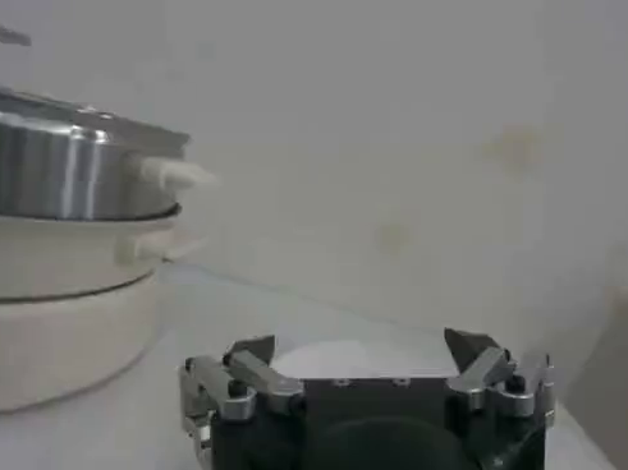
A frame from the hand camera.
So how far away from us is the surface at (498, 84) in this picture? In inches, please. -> 24 in
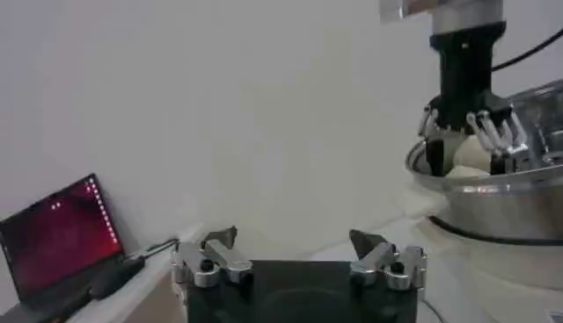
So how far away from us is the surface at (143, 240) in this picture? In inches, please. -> 32 in
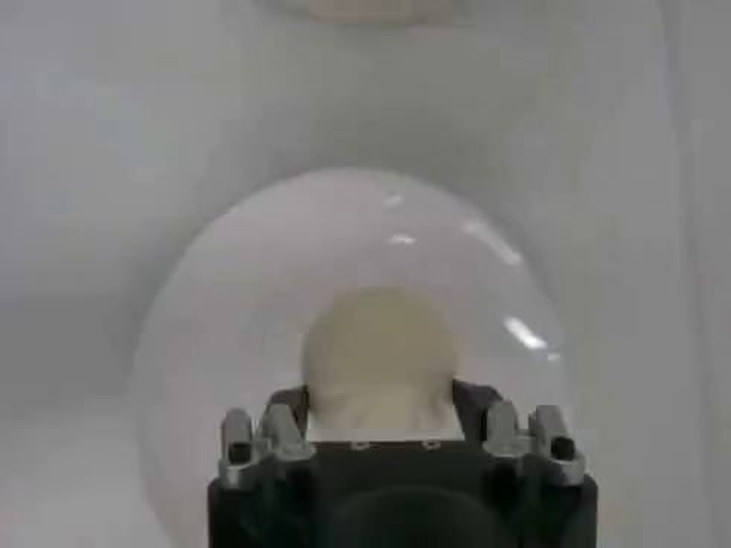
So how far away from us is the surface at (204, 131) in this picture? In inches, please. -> 14 in
